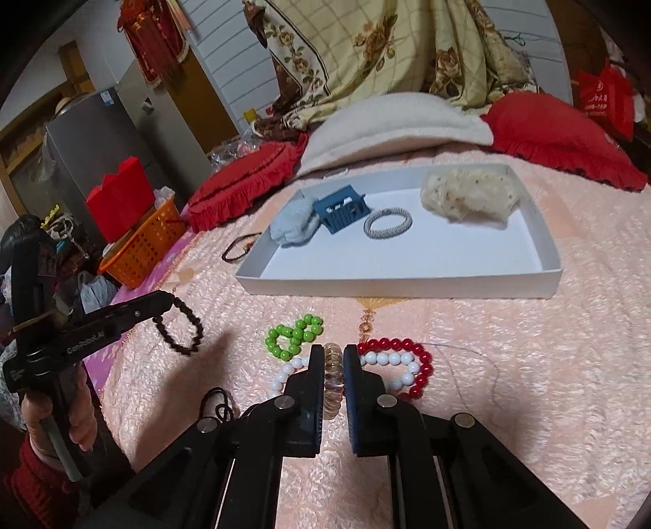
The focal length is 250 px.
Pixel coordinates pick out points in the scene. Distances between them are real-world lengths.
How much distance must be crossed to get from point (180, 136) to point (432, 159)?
1.684m

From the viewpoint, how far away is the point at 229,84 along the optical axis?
0.947 meters

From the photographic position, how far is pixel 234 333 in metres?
0.271

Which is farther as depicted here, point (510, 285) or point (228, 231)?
point (228, 231)

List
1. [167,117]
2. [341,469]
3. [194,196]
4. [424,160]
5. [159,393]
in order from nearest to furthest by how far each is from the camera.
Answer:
[341,469], [159,393], [424,160], [194,196], [167,117]

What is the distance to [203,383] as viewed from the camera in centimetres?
23.7

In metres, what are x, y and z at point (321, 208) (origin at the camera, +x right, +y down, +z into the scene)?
(-0.008, -0.109, 0.329)

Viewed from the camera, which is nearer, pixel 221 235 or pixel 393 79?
pixel 221 235

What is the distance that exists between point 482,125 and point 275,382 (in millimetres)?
495

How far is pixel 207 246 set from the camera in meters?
0.492

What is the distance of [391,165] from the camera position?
42.0cm

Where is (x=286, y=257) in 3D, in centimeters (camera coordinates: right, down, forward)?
(-5.5, -4.2, 33.0)

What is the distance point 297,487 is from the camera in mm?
136

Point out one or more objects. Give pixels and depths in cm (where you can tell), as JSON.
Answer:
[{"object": "blue clip", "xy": [342, 214], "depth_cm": 31.1}, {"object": "silver bangle", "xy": [387, 222]}, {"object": "cream scrunchie", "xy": [468, 195], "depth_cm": 21.6}, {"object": "clear coil hair tie", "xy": [333, 381]}, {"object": "light blue scrunchie", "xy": [293, 228], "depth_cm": 31.6}, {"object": "white tray", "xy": [407, 281], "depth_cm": 19.6}]

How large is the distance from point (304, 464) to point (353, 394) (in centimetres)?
11.3

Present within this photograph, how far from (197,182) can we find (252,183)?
147.1cm

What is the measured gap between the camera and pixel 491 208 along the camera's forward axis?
212mm

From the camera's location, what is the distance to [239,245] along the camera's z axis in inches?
15.89
